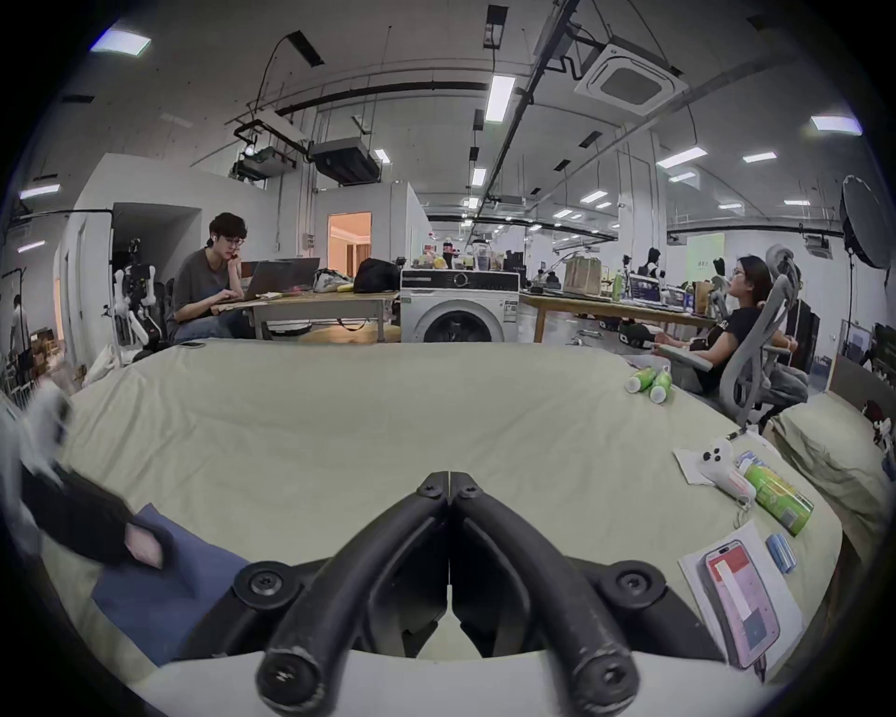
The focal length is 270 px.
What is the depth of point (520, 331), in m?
1.393
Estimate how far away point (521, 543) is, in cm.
6.3
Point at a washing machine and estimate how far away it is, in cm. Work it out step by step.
Position in the image: (446, 305)
Endpoints: (401, 305), (517, 305)
Apparent span = 517 − 401 = 116 px
Actual span ≈ 57.8 cm
Depth = focal length × actual span / apparent span = 270 × 57.8 / 116 = 134.5 cm
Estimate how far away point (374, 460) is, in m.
0.337
